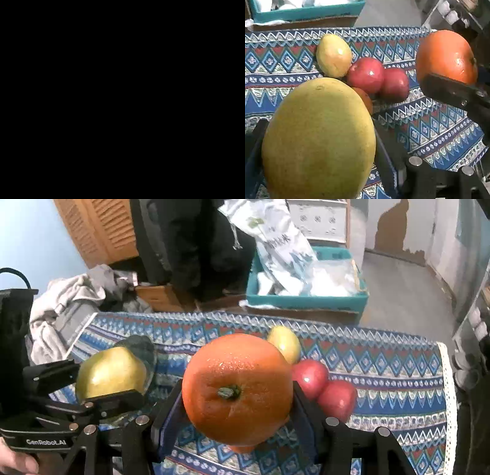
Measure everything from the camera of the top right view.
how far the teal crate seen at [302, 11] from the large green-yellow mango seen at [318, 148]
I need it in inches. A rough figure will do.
18 inches
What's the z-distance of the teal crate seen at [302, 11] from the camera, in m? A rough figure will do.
0.44 metres
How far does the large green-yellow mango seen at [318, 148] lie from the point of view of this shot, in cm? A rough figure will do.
7 centimetres
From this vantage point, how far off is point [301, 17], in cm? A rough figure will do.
46 centimetres
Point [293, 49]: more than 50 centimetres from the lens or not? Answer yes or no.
No
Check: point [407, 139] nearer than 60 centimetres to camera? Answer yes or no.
Yes
